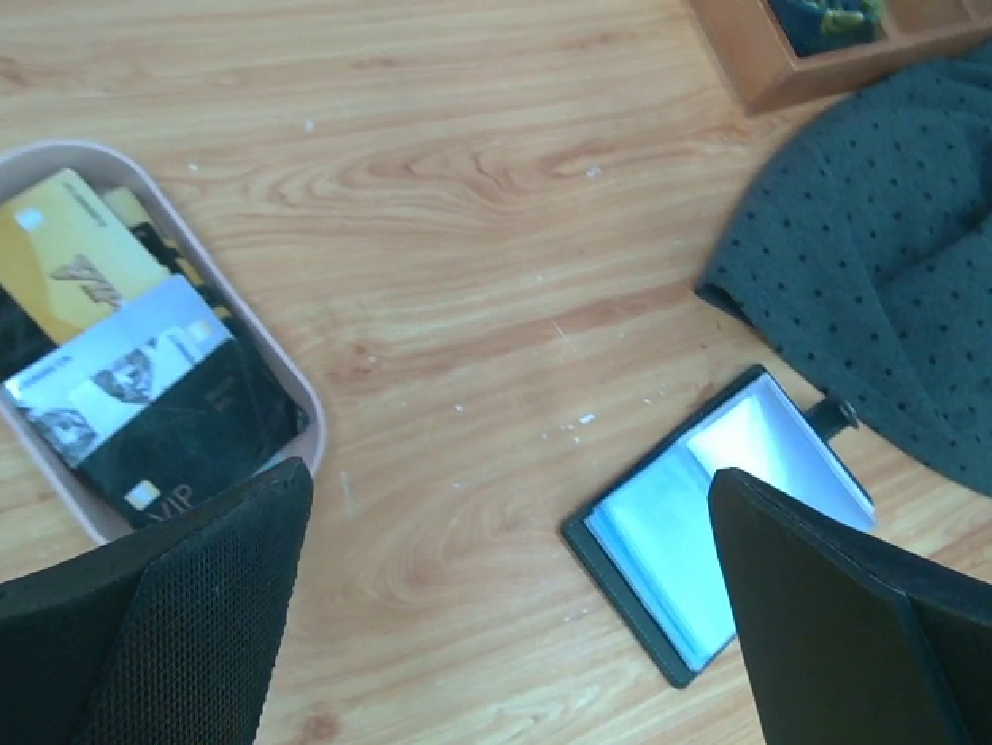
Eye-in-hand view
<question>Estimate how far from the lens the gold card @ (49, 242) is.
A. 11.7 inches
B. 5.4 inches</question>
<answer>A. 11.7 inches</answer>
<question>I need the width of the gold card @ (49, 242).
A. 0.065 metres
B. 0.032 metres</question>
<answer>A. 0.065 metres</answer>
